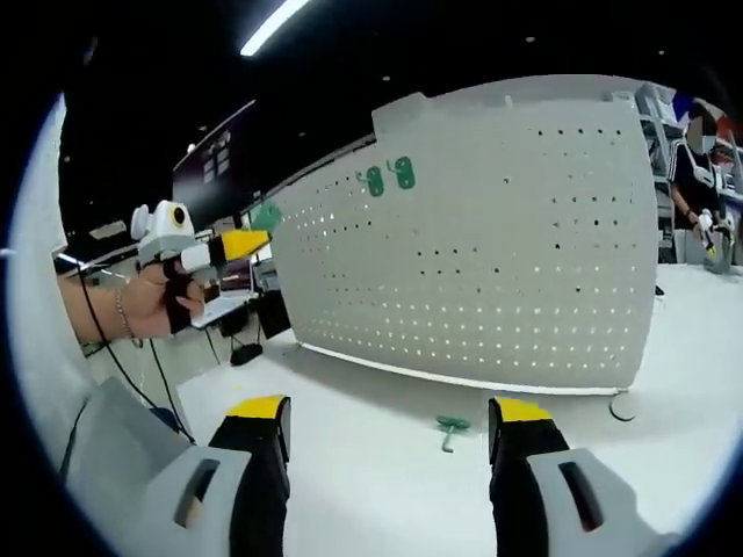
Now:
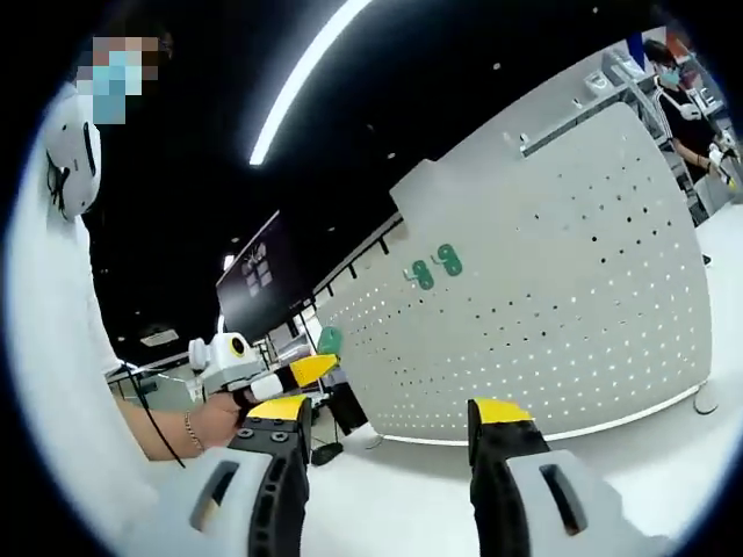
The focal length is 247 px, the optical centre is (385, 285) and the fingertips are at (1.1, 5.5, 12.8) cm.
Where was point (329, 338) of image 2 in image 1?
[266, 214]
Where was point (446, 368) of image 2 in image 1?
[377, 294]
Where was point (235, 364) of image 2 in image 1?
[171, 234]
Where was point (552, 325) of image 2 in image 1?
[488, 285]
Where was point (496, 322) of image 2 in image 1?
[436, 264]
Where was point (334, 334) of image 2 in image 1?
[272, 211]
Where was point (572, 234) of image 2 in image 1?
[534, 203]
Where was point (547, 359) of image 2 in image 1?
[476, 315]
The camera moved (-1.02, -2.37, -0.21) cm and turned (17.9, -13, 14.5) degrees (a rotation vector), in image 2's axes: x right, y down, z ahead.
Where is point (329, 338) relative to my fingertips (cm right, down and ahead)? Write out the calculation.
In image 1: (266, 214)
Lens distortion: too large to triangulate
Depth ≈ 25.0 cm
Right of the camera ≈ -5.9 cm
Down from the camera ≈ 5.5 cm
From the fingertips = (right, down, depth) − fingertips = (-5.9, 5.5, 25.0) − (1.1, 5.5, 12.8) = (-7.0, 0.0, 12.2) cm
Would closing now pinch that exact spot? no
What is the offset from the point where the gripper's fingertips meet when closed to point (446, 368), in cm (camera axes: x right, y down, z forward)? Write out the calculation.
In image 1: (377, 294)
Lens distortion: too large to triangulate
Depth ≈ 36.6 cm
Right of the camera ≈ 9.6 cm
Down from the camera ≈ 13.1 cm
From the fingertips = (right, down, depth) − fingertips = (9.6, 13.1, 36.6) − (1.1, 5.5, 12.8) = (8.5, 7.6, 23.8) cm
Would closing now pinch that exact spot? no
